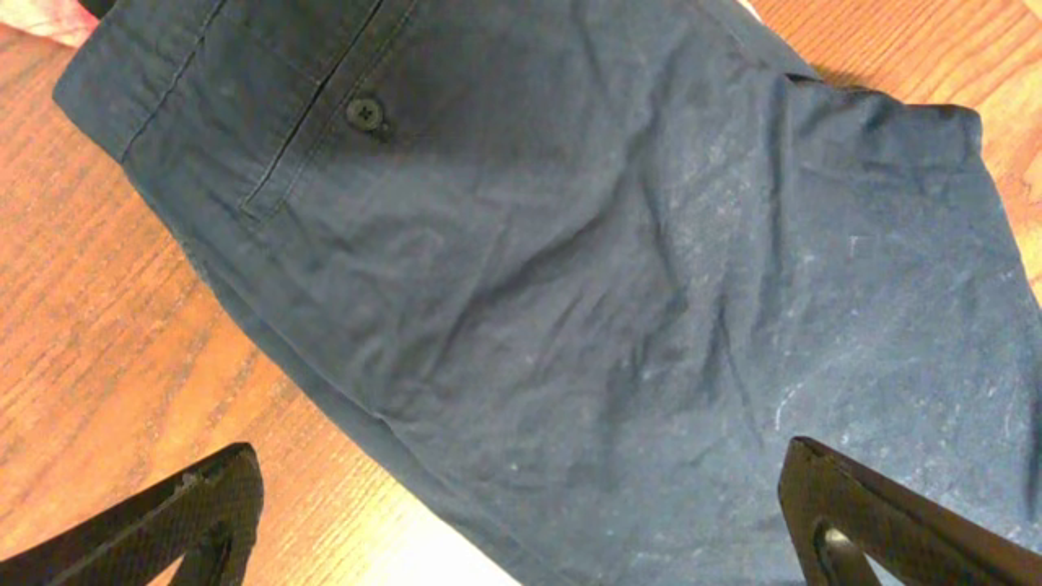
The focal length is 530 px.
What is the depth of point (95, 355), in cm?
25.0
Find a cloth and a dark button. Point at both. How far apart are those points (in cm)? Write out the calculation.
Cloth: pixel (619, 277), depth ≈ 24.8 cm
Dark button: pixel (363, 113), depth ≈ 23.5 cm
Gap in the image plane ≈ 13.7 cm
Depth gap = 24.8 − 23.5 = 1.3 cm
Distance = √(gap in the image plane² + depth gap²) = √(13.7² + 1.3²) = 13.8 cm
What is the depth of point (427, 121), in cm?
23.7
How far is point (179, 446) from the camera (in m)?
0.25
